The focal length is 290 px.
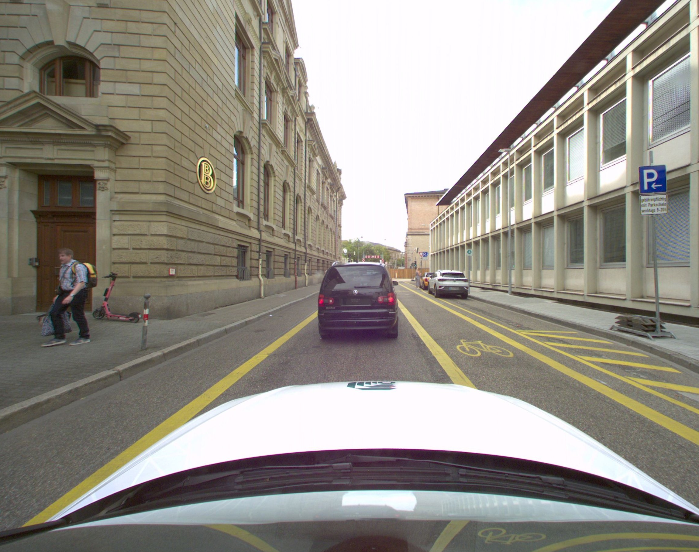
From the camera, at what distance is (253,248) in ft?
48.2

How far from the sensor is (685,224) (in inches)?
299

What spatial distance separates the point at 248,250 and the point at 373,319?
10396 mm

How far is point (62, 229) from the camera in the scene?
9160 millimetres

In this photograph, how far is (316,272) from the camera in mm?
31547

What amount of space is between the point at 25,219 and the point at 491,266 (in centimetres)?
2264

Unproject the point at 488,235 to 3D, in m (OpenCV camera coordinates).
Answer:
(10.30, -2.96, 21.18)

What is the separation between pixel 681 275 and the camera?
305 inches

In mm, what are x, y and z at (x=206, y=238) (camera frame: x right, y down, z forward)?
(-4960, -1318, 10600)

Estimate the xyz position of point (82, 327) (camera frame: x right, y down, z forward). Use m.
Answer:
(-5.15, 0.98, 6.09)

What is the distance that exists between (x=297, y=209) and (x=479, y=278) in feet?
53.4

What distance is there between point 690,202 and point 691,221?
0.52 meters

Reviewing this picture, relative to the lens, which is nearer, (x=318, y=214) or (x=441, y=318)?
(x=441, y=318)

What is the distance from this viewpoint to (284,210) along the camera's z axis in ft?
71.0

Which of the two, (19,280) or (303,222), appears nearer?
(19,280)

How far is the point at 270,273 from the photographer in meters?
17.9

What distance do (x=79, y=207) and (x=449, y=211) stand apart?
3221 centimetres

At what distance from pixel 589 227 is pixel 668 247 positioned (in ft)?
9.86

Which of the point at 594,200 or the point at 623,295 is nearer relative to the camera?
the point at 623,295

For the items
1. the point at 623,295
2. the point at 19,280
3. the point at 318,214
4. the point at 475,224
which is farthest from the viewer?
the point at 318,214

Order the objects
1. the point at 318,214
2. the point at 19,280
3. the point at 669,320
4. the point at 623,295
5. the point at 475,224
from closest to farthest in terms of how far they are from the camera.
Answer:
the point at 669,320 < the point at 19,280 < the point at 623,295 < the point at 475,224 < the point at 318,214

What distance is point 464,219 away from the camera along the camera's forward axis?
28.0 metres

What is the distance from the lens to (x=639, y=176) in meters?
6.01
